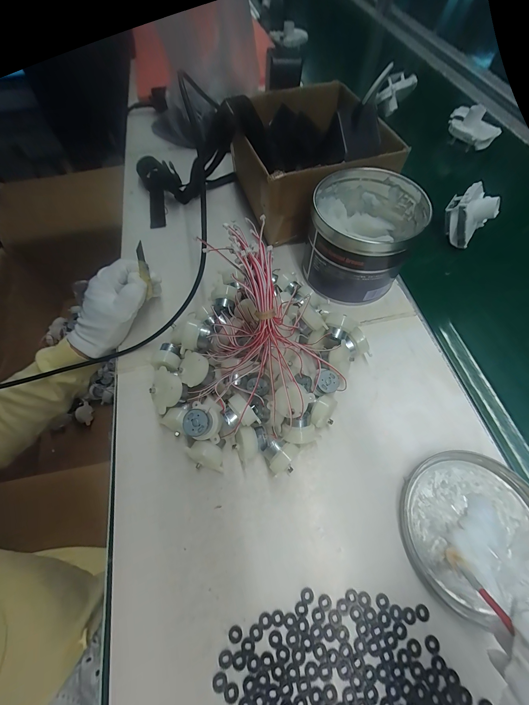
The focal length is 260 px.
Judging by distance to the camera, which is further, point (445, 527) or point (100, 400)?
point (100, 400)

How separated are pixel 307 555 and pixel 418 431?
0.538 feet

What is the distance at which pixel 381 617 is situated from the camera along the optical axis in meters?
0.214

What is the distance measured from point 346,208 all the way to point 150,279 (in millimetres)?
281

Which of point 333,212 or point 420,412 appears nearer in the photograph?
point 420,412

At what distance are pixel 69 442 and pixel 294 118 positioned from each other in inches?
25.82

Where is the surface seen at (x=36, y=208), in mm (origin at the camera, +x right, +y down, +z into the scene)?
(-440, -278, 508)

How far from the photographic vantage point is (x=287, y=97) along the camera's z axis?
0.400 meters

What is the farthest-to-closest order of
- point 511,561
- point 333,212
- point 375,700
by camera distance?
point 333,212, point 511,561, point 375,700

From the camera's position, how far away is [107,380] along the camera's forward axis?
1.730ft

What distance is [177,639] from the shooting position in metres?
0.207

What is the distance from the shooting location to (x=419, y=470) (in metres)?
0.262

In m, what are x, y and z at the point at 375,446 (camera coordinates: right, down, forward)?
(0.116, 0.098, 0.275)

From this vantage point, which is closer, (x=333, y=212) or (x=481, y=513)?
(x=481, y=513)

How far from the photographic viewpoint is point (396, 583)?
0.223m

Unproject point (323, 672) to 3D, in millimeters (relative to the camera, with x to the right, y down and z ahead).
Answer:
(45, 244, 200)

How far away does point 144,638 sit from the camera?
205 mm

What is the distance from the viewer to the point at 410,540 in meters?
0.237

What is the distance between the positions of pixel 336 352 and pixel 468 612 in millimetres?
239

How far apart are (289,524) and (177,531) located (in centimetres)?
10.3

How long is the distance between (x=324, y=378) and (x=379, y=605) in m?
0.194

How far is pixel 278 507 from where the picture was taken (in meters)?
0.249

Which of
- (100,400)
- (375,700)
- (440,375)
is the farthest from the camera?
(100,400)
